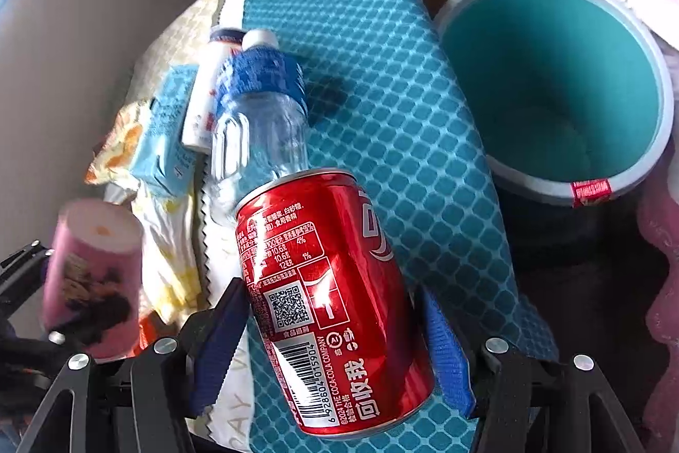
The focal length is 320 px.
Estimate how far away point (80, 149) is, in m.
0.499
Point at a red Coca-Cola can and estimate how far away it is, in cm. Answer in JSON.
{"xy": [344, 345], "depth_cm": 9.5}
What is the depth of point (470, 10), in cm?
24.8
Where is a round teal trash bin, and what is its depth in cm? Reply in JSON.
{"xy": [565, 81], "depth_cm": 30.5}
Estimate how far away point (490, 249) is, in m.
0.144
